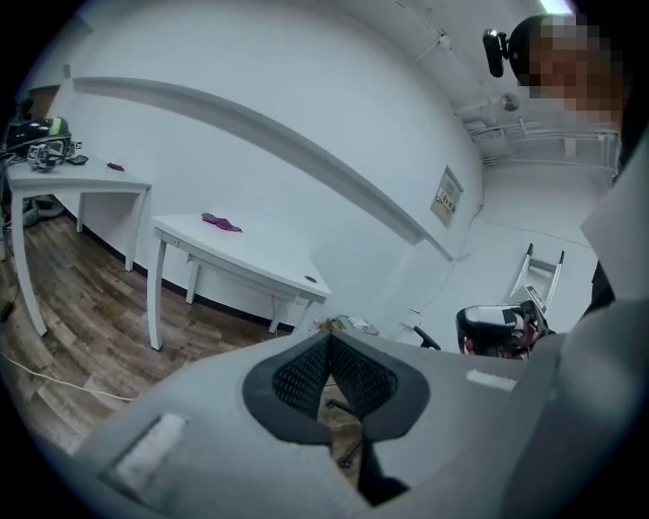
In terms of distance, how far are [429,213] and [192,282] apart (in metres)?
2.038

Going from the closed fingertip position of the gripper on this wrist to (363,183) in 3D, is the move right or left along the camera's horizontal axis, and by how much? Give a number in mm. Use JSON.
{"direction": "right", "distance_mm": 262}

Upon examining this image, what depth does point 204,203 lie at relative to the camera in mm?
839

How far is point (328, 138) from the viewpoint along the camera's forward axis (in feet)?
2.744

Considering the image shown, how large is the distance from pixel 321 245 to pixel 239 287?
2.328 feet

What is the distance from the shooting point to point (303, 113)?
74.8 centimetres

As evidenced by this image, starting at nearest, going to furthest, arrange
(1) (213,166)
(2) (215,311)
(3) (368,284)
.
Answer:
(1) (213,166), (2) (215,311), (3) (368,284)

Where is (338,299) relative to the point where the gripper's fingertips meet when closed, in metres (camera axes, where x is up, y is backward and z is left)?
(-0.364, -1.252, -0.088)

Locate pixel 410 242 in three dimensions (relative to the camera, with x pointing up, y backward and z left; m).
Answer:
(0.113, -1.447, -0.839)

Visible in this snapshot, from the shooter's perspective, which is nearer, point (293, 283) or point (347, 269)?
point (293, 283)

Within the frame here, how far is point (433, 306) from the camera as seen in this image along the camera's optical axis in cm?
154.8

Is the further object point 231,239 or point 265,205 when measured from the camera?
point 265,205

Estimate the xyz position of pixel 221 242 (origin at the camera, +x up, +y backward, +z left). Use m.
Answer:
(0.045, -0.547, 0.429)

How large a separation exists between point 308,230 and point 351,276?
554 mm

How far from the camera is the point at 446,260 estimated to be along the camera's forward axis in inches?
61.76

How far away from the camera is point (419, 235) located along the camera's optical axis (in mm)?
1437

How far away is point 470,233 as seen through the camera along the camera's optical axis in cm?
147.3

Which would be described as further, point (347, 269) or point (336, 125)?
point (347, 269)

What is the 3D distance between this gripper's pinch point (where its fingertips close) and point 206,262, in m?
0.613

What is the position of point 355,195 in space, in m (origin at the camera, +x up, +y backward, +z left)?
(0.461, -1.144, -0.216)

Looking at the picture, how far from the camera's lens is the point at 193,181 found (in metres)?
0.774

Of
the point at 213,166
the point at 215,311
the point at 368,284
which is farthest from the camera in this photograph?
the point at 368,284

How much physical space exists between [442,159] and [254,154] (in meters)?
1.653

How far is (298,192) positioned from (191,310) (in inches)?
47.14

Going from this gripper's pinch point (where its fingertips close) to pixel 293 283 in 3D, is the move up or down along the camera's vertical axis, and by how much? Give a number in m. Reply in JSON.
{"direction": "down", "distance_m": 0.062}

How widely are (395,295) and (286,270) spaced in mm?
1292

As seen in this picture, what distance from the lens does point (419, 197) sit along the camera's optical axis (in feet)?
3.794
